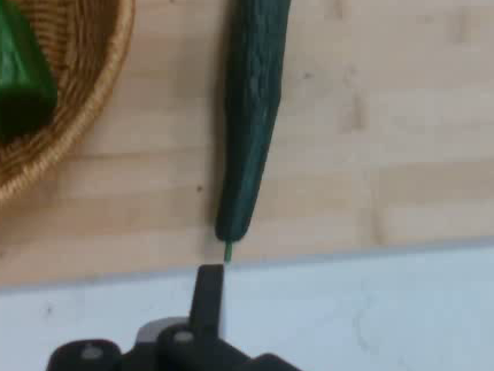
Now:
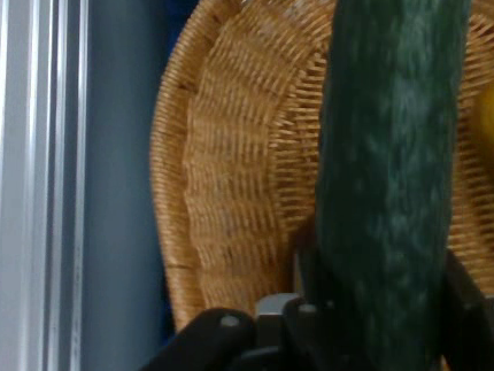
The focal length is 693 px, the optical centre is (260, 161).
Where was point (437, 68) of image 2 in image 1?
out of view
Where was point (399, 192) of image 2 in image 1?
out of view
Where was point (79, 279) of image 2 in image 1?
out of view
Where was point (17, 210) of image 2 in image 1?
out of view
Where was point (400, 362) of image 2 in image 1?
out of view
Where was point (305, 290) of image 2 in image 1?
out of view
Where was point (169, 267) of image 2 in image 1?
out of view
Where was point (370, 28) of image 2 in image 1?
out of view
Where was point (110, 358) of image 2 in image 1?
out of view
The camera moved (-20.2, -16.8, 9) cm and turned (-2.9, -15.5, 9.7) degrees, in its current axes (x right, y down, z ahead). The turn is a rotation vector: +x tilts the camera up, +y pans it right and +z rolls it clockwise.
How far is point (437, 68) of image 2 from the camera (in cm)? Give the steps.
In image 1: out of view, so can't triangulate
Depth ≈ 14.5 cm
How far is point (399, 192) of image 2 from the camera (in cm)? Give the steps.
In image 1: out of view, so can't triangulate
Depth ≈ 14.6 cm
